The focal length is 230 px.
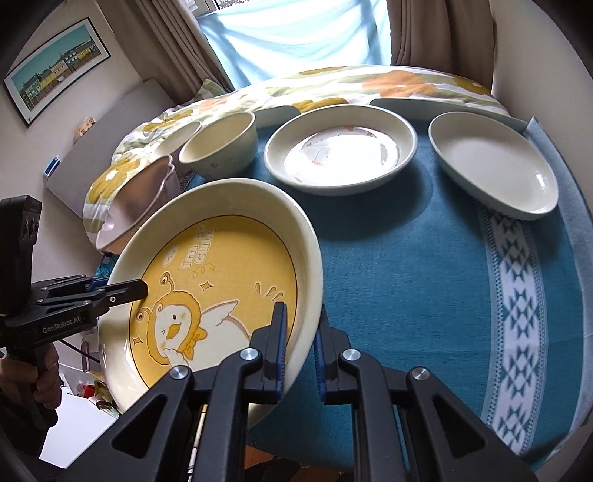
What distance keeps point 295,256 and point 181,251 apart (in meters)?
0.107

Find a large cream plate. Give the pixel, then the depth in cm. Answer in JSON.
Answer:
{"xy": [222, 267], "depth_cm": 15.8}

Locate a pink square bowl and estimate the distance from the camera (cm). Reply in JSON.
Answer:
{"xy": [137, 200], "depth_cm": 29.4}

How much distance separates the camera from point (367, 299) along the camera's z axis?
158 mm

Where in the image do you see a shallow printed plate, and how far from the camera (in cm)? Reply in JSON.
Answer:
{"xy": [341, 152], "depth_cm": 24.0}

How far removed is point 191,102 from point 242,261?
1559 millimetres

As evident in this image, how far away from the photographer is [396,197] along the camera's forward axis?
0.194 m

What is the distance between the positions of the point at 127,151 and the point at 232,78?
33.68 inches

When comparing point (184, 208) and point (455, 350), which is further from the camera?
point (184, 208)

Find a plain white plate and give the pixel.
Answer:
[493,163]

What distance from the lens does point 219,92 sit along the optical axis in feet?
3.798

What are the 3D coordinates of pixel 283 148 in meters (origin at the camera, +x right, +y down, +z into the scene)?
(-0.016, -0.125, 0.254)

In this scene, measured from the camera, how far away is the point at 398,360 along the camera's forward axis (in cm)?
12.9

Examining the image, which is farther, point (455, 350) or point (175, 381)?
point (455, 350)

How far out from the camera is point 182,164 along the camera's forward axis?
0.987 feet

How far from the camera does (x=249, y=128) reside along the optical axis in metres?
0.229

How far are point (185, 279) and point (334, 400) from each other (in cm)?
14.3

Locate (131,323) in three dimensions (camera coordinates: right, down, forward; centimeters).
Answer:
(-14.6, 6.2, 15.5)

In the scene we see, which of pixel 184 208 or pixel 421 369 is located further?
pixel 184 208

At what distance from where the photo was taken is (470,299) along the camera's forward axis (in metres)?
0.131

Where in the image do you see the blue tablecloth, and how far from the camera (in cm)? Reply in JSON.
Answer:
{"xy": [408, 278], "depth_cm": 15.6}

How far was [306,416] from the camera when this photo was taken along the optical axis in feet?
0.414

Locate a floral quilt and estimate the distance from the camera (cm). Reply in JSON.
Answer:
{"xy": [371, 85], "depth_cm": 64.4}
